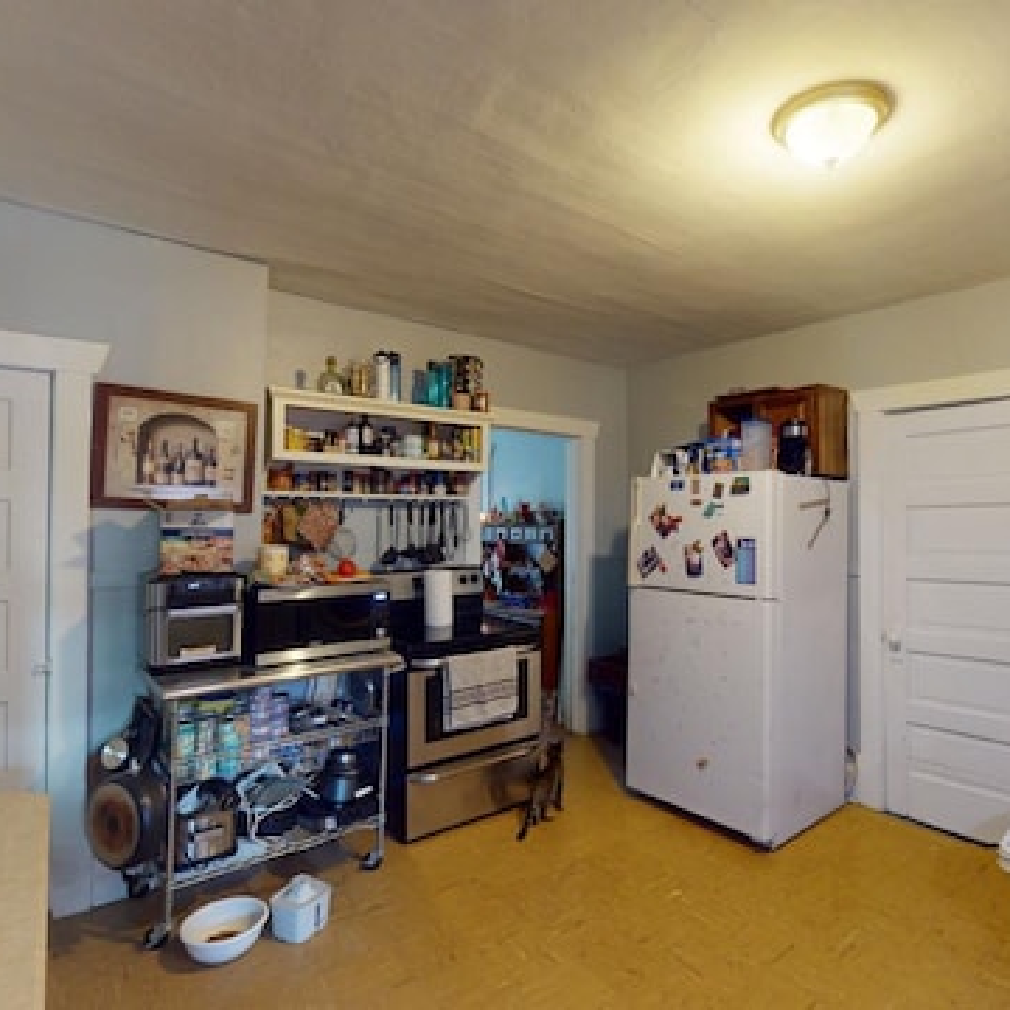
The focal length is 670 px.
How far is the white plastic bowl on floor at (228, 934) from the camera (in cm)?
218.7
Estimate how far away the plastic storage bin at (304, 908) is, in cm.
222.1
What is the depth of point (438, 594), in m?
3.230
